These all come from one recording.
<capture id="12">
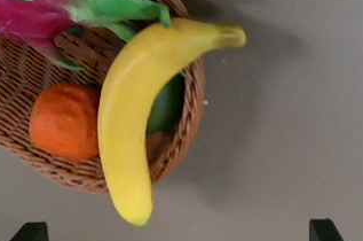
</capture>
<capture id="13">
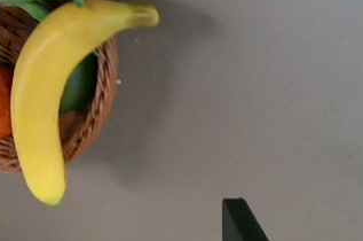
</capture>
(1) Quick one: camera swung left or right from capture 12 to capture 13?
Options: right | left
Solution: right
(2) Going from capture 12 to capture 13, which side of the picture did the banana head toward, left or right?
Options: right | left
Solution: left
